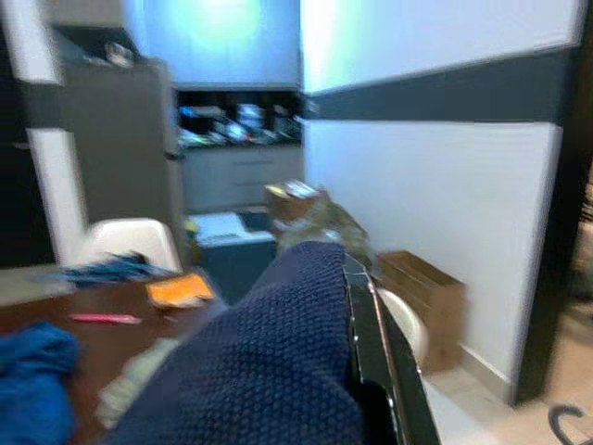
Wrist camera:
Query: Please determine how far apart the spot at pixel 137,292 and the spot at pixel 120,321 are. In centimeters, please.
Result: 12 centimeters
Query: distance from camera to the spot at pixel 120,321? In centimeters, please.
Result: 78 centimeters
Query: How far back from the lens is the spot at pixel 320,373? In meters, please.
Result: 0.06 meters
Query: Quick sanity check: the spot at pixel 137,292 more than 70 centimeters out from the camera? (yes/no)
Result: Yes
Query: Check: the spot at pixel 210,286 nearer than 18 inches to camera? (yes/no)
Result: No
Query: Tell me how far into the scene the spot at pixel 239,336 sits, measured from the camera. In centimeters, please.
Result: 7 centimeters
